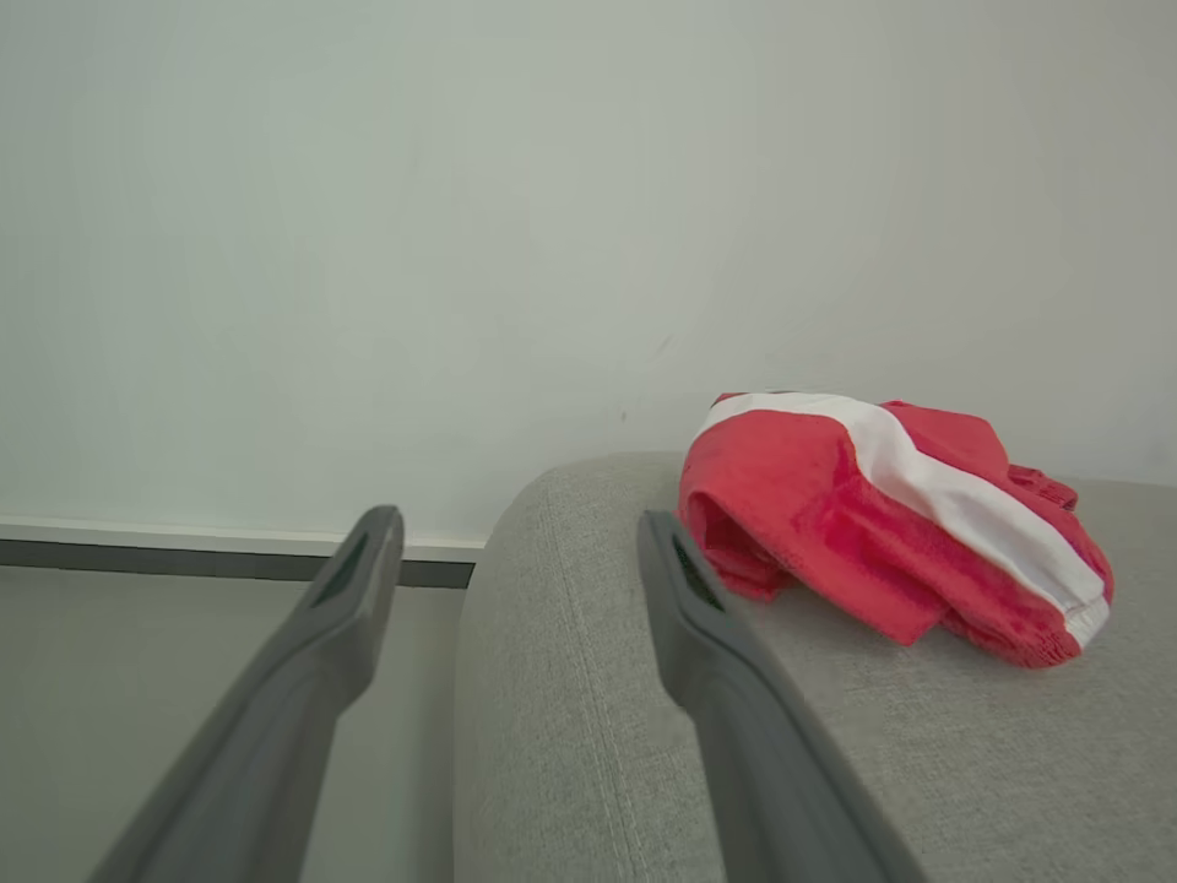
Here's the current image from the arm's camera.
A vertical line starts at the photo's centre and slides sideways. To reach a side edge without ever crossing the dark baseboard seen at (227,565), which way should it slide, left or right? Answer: Right
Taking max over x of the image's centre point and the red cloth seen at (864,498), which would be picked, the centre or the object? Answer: The object
